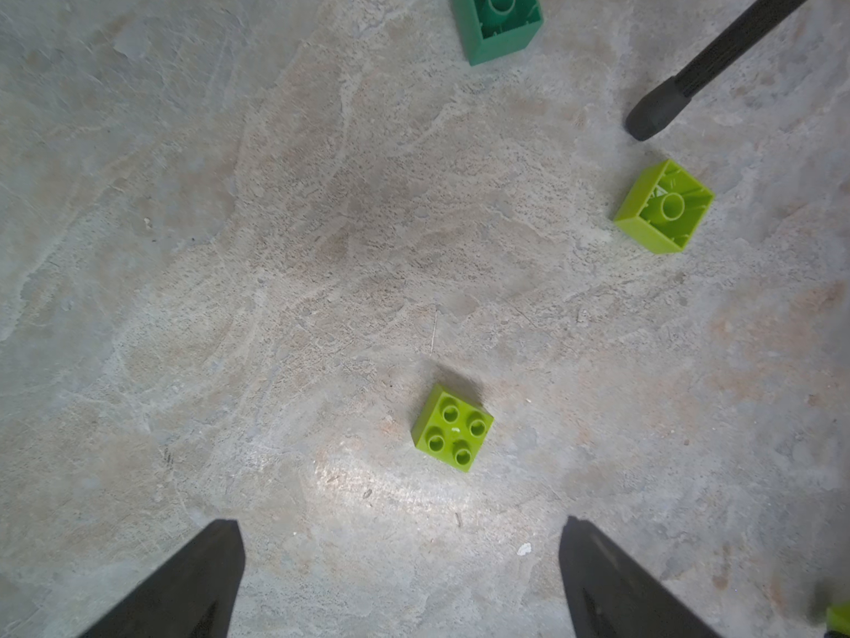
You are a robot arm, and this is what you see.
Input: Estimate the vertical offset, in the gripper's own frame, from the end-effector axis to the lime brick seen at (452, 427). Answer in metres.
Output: down 0.039
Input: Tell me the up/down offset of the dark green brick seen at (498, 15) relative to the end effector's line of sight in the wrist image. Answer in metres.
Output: up 0.128
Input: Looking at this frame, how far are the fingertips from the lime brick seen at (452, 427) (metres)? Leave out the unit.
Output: 0.093
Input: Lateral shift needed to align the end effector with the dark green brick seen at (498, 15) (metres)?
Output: right 0.043
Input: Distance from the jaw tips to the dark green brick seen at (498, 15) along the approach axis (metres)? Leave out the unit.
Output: 0.143
